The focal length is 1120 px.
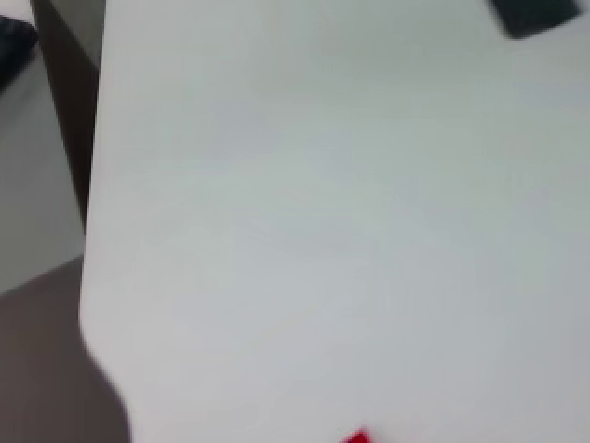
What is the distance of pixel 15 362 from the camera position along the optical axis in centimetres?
78.8

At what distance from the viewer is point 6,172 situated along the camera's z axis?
817mm

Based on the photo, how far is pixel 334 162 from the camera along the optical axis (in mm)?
426

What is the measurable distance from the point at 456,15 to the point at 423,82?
3.6 centimetres

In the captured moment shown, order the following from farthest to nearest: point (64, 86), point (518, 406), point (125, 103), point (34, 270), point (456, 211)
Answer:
point (64, 86) → point (34, 270) → point (125, 103) → point (456, 211) → point (518, 406)

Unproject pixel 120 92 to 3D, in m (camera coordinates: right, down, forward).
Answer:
(-0.077, -0.057, 0.498)

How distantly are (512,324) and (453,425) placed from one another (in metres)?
0.038

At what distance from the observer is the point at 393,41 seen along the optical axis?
0.453 metres

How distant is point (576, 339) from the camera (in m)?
0.345

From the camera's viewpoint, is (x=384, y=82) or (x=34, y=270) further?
(x=34, y=270)

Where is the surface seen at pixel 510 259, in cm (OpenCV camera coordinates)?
(7.1, 1.3, 37.1)

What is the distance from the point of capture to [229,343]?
395mm

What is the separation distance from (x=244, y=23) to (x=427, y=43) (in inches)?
3.62

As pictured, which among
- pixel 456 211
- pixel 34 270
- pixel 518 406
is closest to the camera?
pixel 518 406

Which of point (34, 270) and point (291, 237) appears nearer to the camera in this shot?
point (291, 237)

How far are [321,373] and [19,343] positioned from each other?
44.7cm

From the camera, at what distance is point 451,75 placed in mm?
430

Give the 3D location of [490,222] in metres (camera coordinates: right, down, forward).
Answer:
(0.067, 0.000, 0.383)

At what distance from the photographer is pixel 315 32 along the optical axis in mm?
474

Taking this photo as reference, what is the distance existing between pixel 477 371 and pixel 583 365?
0.108ft

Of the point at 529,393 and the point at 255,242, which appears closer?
the point at 529,393

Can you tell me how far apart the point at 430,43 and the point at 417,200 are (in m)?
0.078

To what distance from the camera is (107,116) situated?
1.613 feet
